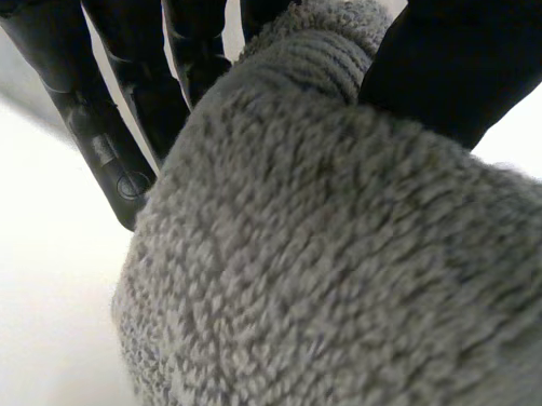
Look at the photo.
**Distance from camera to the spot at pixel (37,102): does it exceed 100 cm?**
nope

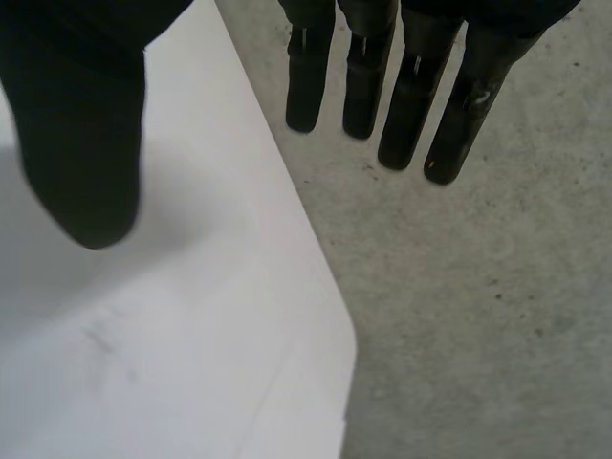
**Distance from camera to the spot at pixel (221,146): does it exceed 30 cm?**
yep

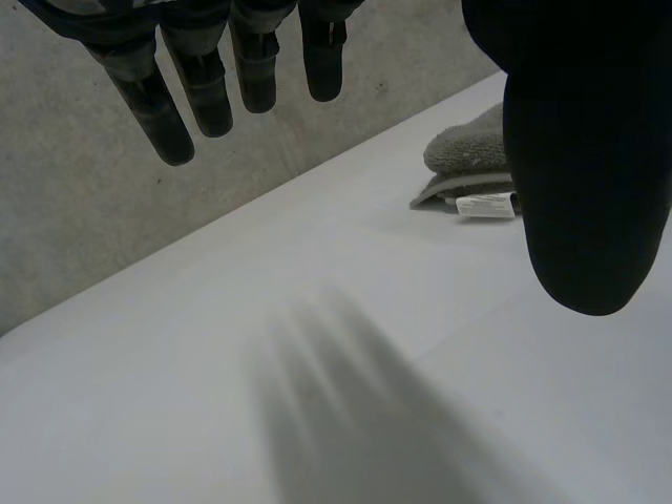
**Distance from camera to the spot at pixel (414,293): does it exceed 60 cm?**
nope

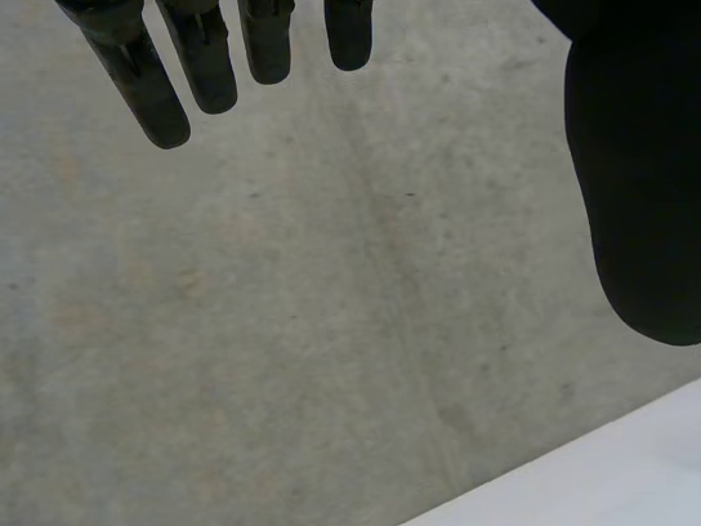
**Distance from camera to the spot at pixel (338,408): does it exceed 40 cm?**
yep

